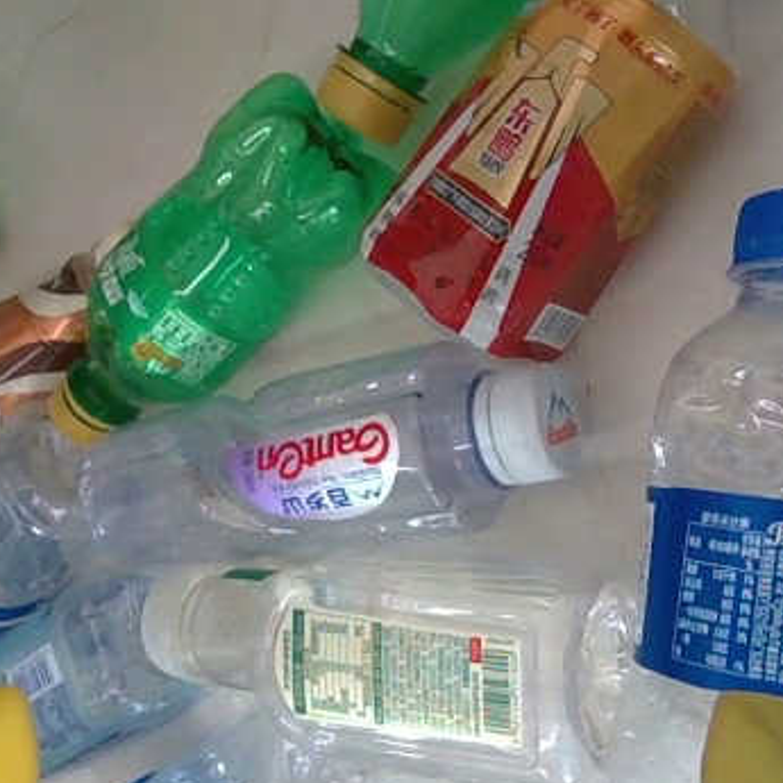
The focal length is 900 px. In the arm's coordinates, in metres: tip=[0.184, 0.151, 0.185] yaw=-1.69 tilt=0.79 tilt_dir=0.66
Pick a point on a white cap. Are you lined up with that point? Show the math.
White cap: at (527, 414)
Where the gripper would land if it went straight down: (691, 602)
Error right in the picture ≈ -0.043 m
Error up in the picture ≈ 0.043 m
Picture right, in the arm's axes = (cos(yaw), sin(yaw)) = (cos(-1.69), sin(-1.69)) = (-0.119, -0.993)
Picture up, in the arm's axes = (-sin(yaw), cos(yaw)) = (0.993, -0.119)
Move = error right · picture right + error up · picture up = -0.043 · (-0.119, -0.993) + 0.043 · (0.993, -0.119) = (0.048, 0.038) m
Goal = tip + move = (0.184, 0.151) + (0.048, 0.038) = (0.232, 0.189) m
Length of the move = √(0.048² + 0.038²) = 0.061 m
Lined up (within 0.02 m)? 0.061 ≥ 0.02, so no
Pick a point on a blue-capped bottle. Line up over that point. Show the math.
Blue-capped bottle: at (779, 516)
Where the gripper would land if it went straight down: (691, 602)
Error right in the picture ≈ 0.018 m
Error up in the picture ≈ 0.019 m
Picture right, in the arm's axes = (cos(yaw), sin(yaw)) = (cos(-1.69), sin(-1.69)) = (-0.119, -0.993)
Picture up, in the arm's axes = (-sin(yaw), cos(yaw)) = (0.993, -0.119)
Move = error right · picture right + error up · picture up = 0.018 · (-0.119, -0.993) + 0.019 · (0.993, -0.119) = (0.017, -0.020) m
Goal = tip + move = (0.184, 0.151) + (0.017, -0.020) = (0.201, 0.131) m
Length of the move = √(0.017² + (-0.020)²) = 0.026 m
Lined up before moving (within 0.02 m)? 0.026 ≥ 0.02, so no
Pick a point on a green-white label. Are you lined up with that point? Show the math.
Green-white label: at (350, 670)
Where the gripper would land if it went straight down: (691, 602)
Error right in the picture ≈ -0.089 m
Error up in the picture ≈ -0.025 m
Picture right, in the arm's axes = (cos(yaw), sin(yaw)) = (cos(-1.69), sin(-1.69)) = (-0.119, -0.993)
Picture up, in the arm's axes = (-sin(yaw), cos(yaw)) = (0.993, -0.119)
Move = error right · picture right + error up · picture up = -0.089 · (-0.119, -0.993) + (-0.025) · (0.993, -0.119) = (-0.014, 0.091) m
Goal = tip + move = (0.184, 0.151) + (-0.014, 0.091) = (0.170, 0.242) m
Length of the move = √((-0.014)² + 0.091²) = 0.092 m
Lined up (within 0.02 m)? 0.092 ≥ 0.02, so no
